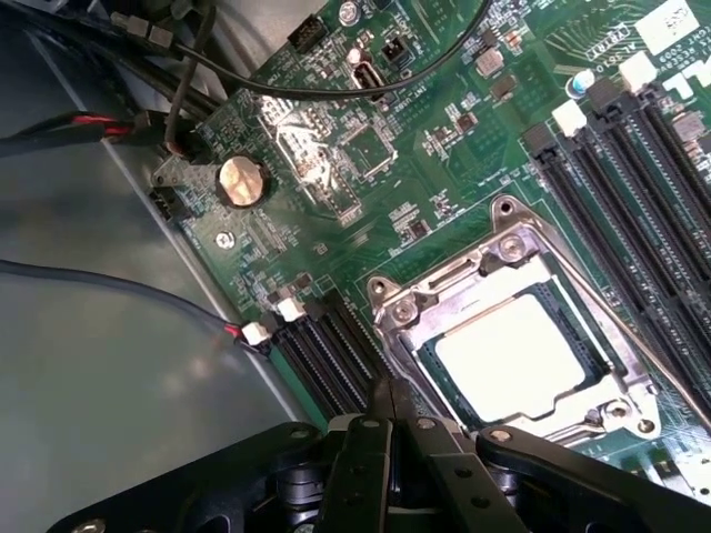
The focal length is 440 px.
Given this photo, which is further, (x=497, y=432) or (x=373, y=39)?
(x=373, y=39)

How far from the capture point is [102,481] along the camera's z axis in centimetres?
11.8

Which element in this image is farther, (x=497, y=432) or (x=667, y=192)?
(x=667, y=192)

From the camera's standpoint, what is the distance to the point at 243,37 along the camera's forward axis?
182mm

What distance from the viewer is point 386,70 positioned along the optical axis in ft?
0.509

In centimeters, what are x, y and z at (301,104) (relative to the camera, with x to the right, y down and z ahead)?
(-2.0, -6.4, 16.8)

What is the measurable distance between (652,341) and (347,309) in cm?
11.0

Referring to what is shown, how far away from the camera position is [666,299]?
14.4 centimetres

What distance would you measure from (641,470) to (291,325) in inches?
5.65

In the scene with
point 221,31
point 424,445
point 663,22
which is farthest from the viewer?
point 221,31

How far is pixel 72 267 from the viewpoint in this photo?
14.5cm

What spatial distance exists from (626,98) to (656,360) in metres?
0.089

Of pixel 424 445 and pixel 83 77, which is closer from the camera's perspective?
pixel 424 445

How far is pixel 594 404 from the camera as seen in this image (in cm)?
15.5

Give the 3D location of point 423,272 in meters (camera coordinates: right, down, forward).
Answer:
(0.027, 0.000, 0.169)

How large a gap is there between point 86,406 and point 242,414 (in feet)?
0.200

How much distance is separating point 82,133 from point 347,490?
13.8cm

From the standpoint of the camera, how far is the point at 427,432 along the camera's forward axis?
4.16 inches

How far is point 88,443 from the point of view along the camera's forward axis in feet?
0.396

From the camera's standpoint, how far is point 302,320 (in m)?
0.171

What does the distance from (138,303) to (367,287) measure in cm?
8.6

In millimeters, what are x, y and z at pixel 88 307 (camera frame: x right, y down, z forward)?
(-88, 12, 142)

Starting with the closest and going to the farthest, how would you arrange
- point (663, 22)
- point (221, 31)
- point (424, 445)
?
1. point (424, 445)
2. point (663, 22)
3. point (221, 31)
